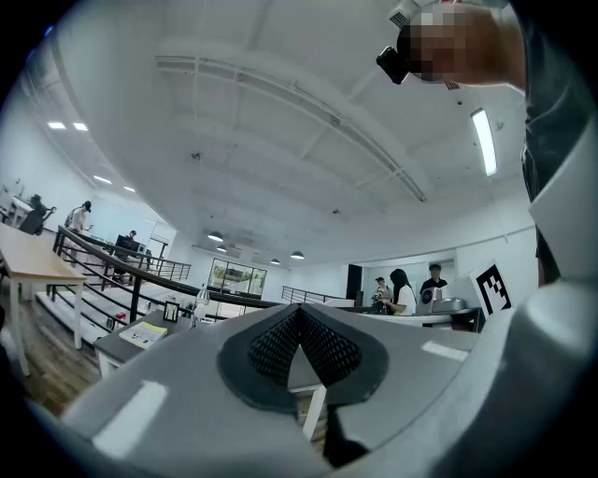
How far does the camera sit from pixel 383,210? Approx. 377 cm
How far away from the viewer does pixel 244,147 sit? Approx. 255 cm
Depth of pixel 278,171 from the viewer? Approx. 312 cm
